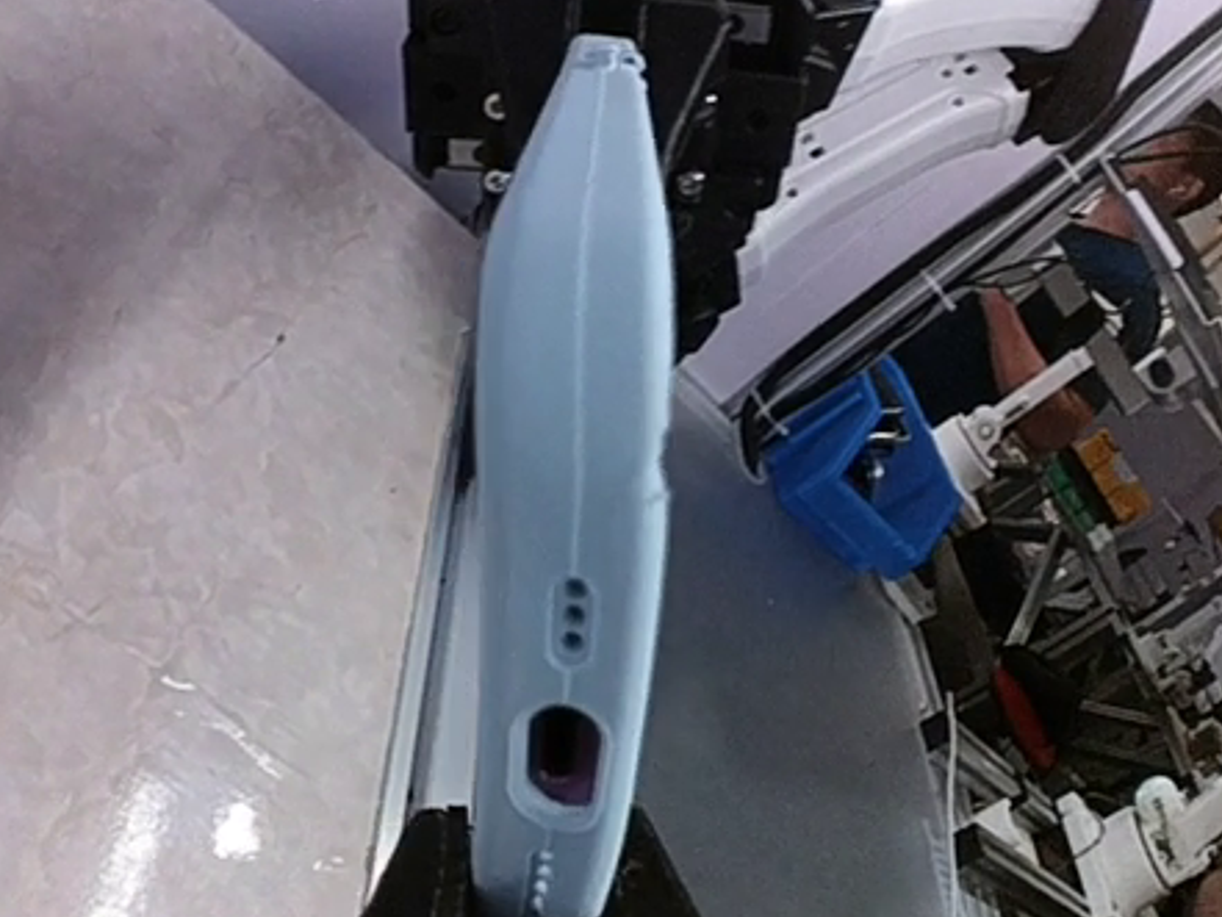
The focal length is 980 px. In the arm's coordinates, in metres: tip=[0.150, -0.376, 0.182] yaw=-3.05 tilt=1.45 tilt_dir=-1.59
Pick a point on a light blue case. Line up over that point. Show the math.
Light blue case: pixel (580, 289)
Going straight down, the gripper lands: below the image
Gap right in the image ≈ -0.042 m
Gap up in the image ≈ 0.006 m
Image right, in the arm's axes = (cos(yaw), sin(yaw)) = (cos(-3.05), sin(-3.05)) = (-0.996, -0.091)
Image up, in the arm's axes = (-sin(yaw), cos(yaw)) = (0.091, -0.996)
Move = gap right * image right + gap up * image up = -0.042 * (-0.996, -0.091) + 0.006 * (0.091, -0.996) = (0.042, -0.002) m
Goal = tip + move = (0.150, -0.376) + (0.042, -0.002) = (0.192, -0.378) m
Distance to move = sqrt(0.042^2 + (-0.002)^2) = 0.042 m
Lined up before the move (within 0.02 m)? 0.042 >= 0.02, so no
